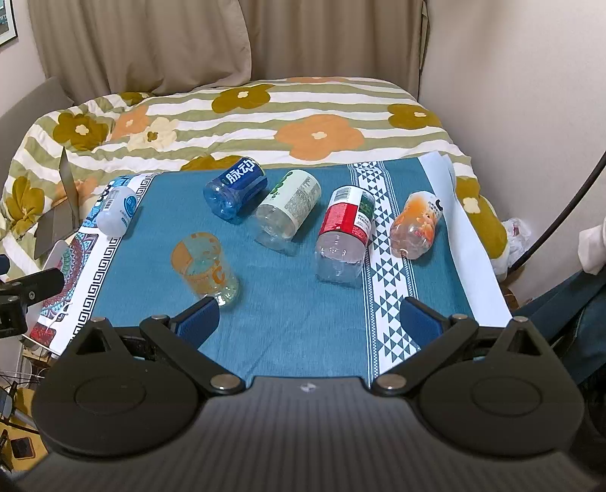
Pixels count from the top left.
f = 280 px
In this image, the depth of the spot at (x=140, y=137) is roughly 0.97 m.
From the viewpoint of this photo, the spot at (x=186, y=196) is 0.46 m away.
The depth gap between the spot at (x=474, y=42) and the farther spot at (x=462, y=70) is 0.14 m.
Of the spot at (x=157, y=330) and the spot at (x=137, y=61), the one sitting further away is the spot at (x=137, y=61).
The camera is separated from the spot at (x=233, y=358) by 0.29 m.
